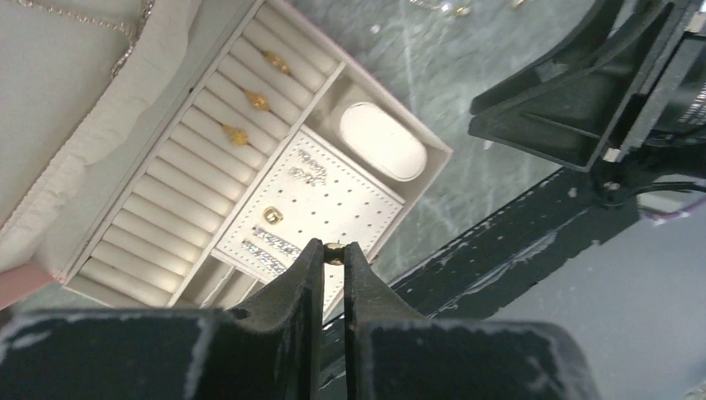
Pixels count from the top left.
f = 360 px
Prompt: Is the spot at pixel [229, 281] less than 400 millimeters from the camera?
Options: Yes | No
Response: Yes

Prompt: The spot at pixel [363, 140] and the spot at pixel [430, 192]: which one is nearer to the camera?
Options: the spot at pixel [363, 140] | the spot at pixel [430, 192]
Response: the spot at pixel [363, 140]

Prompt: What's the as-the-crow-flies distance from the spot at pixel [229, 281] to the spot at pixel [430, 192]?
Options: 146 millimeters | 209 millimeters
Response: 209 millimeters

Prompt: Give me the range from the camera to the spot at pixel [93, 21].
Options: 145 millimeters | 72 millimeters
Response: 145 millimeters

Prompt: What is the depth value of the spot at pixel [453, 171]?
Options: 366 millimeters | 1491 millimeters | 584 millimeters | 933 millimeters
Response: 366 millimeters

